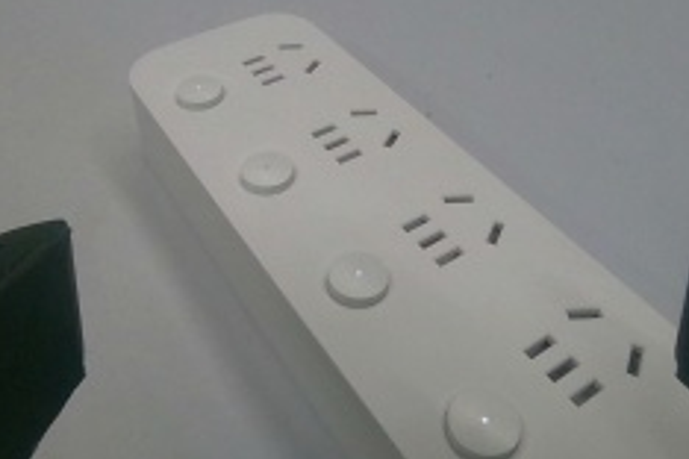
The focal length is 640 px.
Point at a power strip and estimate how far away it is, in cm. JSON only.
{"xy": [478, 357], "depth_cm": 13.1}
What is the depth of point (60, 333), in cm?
8.3
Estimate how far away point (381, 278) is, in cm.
14.4
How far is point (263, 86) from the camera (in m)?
0.197
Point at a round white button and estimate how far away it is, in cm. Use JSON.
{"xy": [481, 419], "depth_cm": 12.0}
